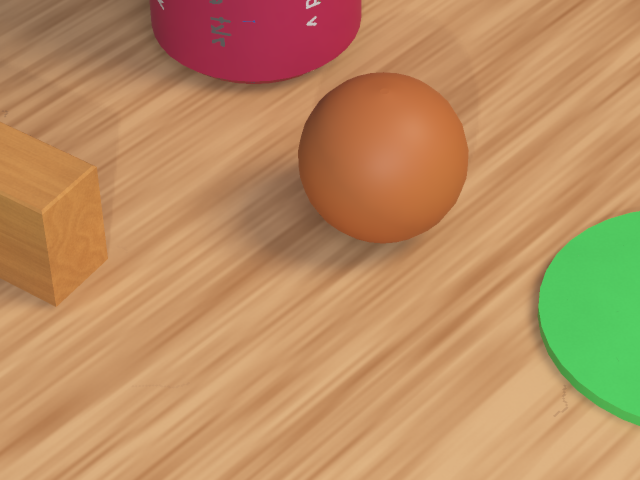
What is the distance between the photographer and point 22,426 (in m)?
0.55

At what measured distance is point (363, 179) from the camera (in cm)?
56.6

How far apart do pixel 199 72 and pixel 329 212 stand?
10.4 centimetres

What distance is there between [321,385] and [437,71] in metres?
0.16

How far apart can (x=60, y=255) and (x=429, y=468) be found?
0.13 m

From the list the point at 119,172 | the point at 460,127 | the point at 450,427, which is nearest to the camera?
the point at 450,427

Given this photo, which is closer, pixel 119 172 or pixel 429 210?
pixel 429 210

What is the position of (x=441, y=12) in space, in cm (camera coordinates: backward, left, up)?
(-69.2, -4.6, 8.5)

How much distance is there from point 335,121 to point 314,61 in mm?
89

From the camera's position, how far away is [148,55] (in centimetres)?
67.5

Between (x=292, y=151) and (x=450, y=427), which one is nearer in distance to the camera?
(x=450, y=427)

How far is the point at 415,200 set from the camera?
1.869 feet

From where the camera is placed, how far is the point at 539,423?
54.6 cm

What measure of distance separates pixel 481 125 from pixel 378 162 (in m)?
0.09

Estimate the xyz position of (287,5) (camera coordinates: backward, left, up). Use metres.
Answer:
(-0.633, 0.011, 0.080)

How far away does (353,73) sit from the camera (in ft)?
2.19

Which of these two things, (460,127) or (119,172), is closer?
(460,127)

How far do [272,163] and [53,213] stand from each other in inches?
3.88

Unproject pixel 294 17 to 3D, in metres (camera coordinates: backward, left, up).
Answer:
(-0.638, 0.009, 0.077)

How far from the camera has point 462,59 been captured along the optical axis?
67.1 cm

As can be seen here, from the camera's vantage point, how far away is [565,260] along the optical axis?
1.935ft

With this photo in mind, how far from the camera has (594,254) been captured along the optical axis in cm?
59.2

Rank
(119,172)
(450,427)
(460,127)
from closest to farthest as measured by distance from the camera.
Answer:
(450,427), (460,127), (119,172)
